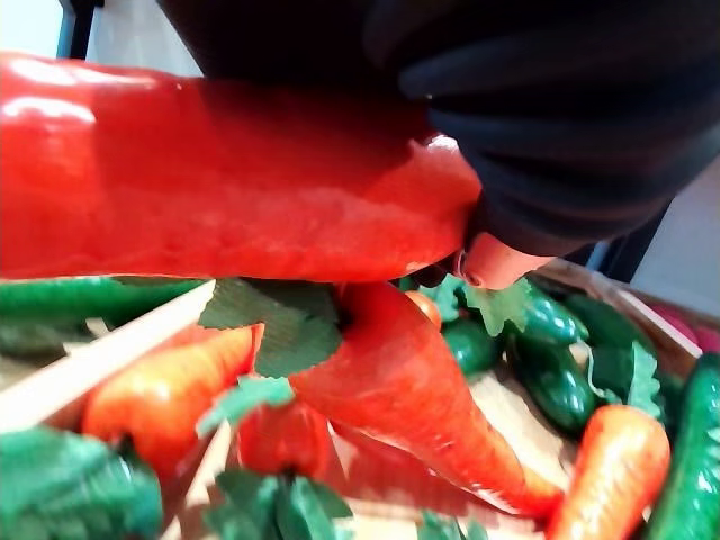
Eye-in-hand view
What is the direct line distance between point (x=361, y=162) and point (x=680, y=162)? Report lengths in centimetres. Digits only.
5.3

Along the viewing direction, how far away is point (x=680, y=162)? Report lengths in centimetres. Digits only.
5.2

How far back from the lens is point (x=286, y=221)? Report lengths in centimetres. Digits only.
6.9

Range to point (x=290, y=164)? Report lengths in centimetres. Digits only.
6.6

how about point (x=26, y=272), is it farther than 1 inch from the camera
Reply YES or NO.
YES

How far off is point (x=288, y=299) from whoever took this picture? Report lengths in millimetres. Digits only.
84

